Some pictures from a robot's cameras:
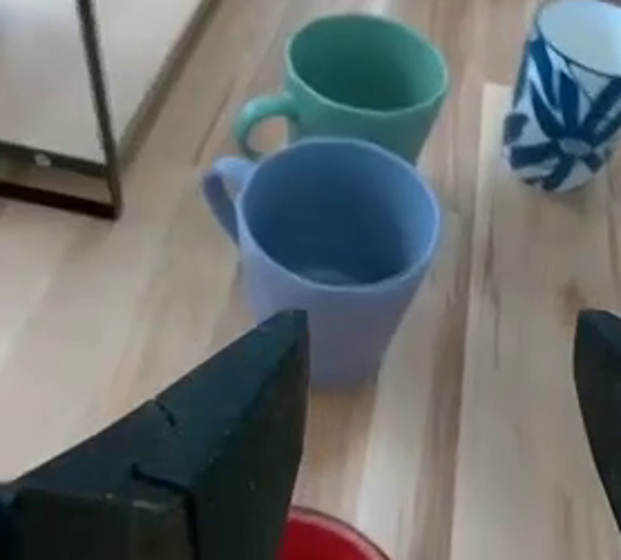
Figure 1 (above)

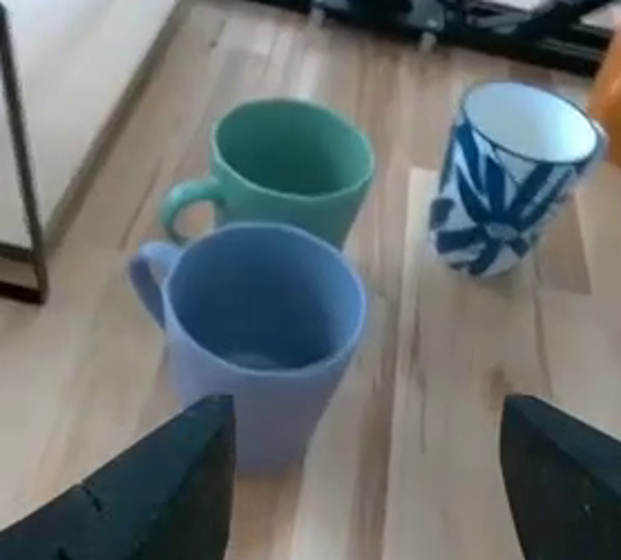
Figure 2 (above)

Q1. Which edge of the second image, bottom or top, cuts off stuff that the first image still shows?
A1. Bottom

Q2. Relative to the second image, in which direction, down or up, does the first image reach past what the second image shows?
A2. Down

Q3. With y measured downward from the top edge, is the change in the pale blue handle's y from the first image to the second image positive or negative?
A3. Positive

